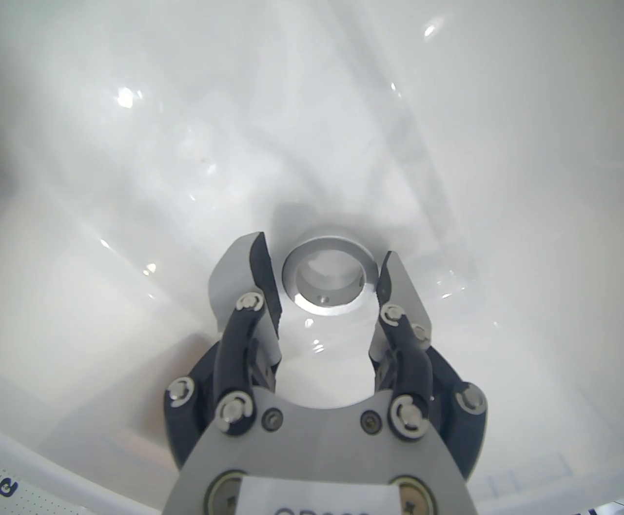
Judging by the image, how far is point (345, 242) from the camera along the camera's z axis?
0.396ft

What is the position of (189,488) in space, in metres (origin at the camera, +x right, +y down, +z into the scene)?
(-0.027, 0.052, 0.049)

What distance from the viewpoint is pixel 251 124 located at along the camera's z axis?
0.097 m

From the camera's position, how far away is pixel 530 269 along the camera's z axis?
0.123 m

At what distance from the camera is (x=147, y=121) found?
9.8cm

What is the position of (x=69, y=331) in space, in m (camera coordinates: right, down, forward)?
(-0.191, 0.058, 0.173)

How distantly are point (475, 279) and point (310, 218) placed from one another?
9.9 centimetres

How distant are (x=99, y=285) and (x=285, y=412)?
15.4 centimetres

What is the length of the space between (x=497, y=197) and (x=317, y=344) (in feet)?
0.444

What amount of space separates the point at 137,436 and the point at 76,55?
1.207 feet

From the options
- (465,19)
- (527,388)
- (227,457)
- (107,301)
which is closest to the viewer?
(227,457)

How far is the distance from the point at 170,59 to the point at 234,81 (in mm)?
27

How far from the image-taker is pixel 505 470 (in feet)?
0.911

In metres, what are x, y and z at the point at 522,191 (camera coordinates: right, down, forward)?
(0.099, -0.031, 0.103)

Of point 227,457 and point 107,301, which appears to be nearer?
point 227,457

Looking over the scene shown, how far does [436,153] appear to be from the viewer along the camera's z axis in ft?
0.321

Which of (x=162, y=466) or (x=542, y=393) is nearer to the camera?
(x=542, y=393)

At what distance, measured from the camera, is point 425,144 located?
0.316 feet

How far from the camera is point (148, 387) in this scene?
205 mm

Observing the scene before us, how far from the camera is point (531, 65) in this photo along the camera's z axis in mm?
79

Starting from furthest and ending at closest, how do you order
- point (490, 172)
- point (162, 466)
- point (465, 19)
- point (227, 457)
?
1. point (162, 466)
2. point (490, 172)
3. point (465, 19)
4. point (227, 457)

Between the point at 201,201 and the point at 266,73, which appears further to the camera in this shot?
the point at 201,201

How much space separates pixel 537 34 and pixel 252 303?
14.9 cm
